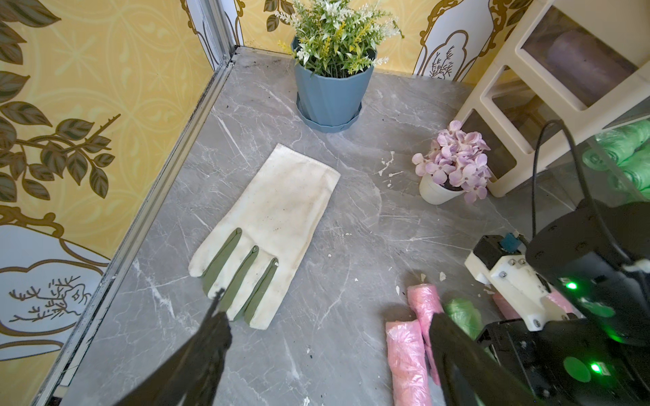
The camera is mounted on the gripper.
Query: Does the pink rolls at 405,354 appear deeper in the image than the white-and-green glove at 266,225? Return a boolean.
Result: false
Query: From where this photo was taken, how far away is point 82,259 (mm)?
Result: 320 millimetres
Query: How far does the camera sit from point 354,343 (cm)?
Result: 29.2 centimetres
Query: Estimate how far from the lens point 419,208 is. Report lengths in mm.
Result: 382 millimetres
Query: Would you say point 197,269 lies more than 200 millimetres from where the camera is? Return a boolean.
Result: true
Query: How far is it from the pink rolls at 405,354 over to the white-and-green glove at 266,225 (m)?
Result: 0.238 metres
